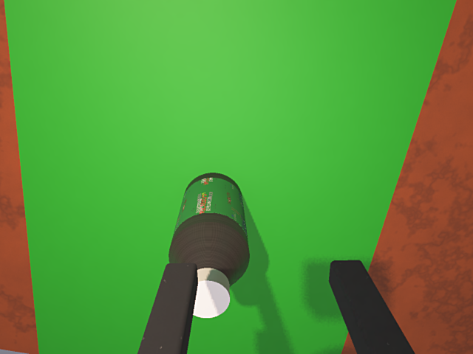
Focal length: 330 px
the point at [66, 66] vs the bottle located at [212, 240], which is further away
the point at [66, 66]
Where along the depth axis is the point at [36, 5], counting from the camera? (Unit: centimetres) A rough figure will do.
29 cm
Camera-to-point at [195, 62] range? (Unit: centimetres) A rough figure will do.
31 cm
